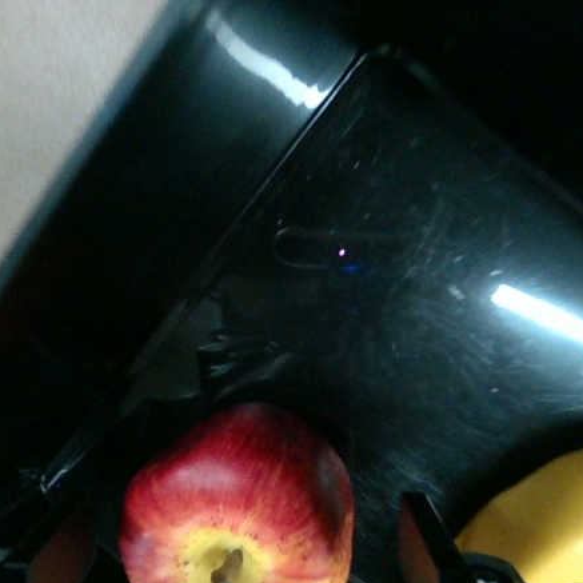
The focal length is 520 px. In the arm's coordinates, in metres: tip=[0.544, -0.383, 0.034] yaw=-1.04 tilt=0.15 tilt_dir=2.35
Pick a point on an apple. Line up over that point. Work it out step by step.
Apple: at (238, 522)
Where the gripper would land: (246, 521)
Offset right in the image ≈ 0.004 m
Offset up in the image ≈ 0.015 m
Image right, in the arm's axes = (cos(yaw), sin(yaw)) = (cos(-1.04), sin(-1.04)) = (0.506, -0.862)
Image up, in the arm's axes = (-sin(yaw), cos(yaw)) = (0.862, 0.506)
Move = offset right * image right + offset up * image up = 0.004 * (0.506, -0.862) + 0.015 * (0.862, 0.506) = (0.015, 0.004) m
New position = tip + move = (0.544, -0.383) + (0.015, 0.004) = (0.559, -0.379) m
Distance to move = sqrt(0.015^2 + 0.004^2) = 0.016 m
Lined up before the move (within 0.02 m)? 0.016 < 0.02, so yes
